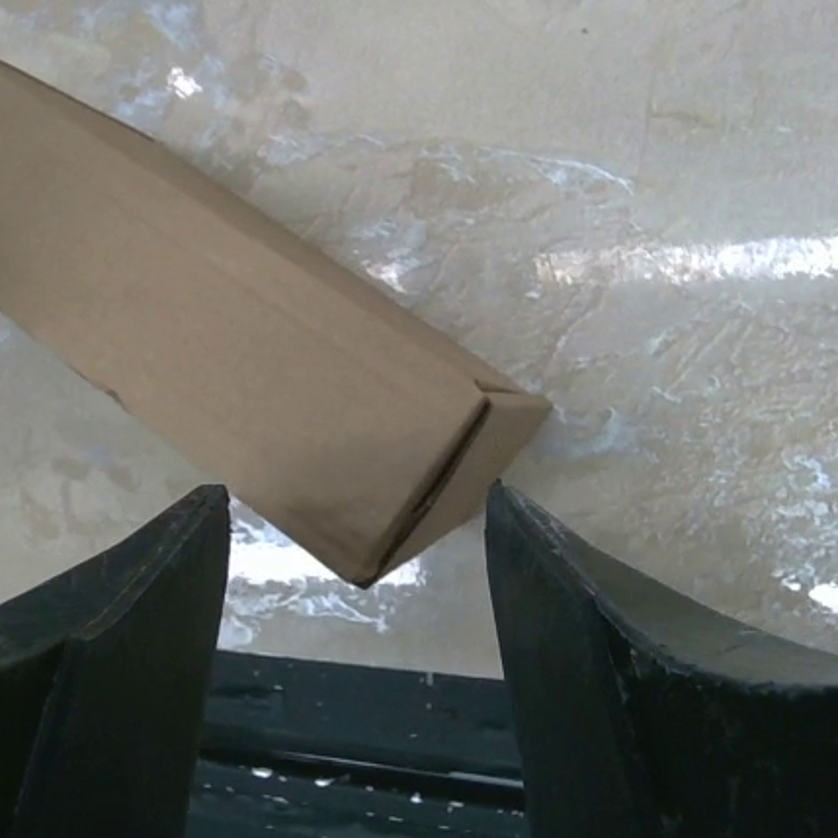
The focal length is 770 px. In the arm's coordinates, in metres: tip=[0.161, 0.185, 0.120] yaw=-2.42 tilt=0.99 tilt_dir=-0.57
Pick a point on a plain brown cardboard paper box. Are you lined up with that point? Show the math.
Plain brown cardboard paper box: at (356, 426)
Going straight down, the gripper lands at: (376, 499)
Error right in the picture ≈ -0.004 m
Error up in the picture ≈ 0.015 m
Picture right, in the arm's axes = (cos(yaw), sin(yaw)) = (cos(-2.42), sin(-2.42)) = (-0.751, -0.661)
Picture up, in the arm's axes = (-sin(yaw), cos(yaw)) = (0.661, -0.751)
Move = error right · picture right + error up · picture up = -0.004 · (-0.751, -0.661) + 0.015 · (0.661, -0.751) = (0.013, -0.009) m
New position = tip + move = (0.161, 0.185) + (0.013, -0.009) = (0.174, 0.176) m
Distance to move = √(0.013² + (-0.009)²) = 0.016 m
Lined up (within 0.02 m)? 0.016 < 0.02, so yes
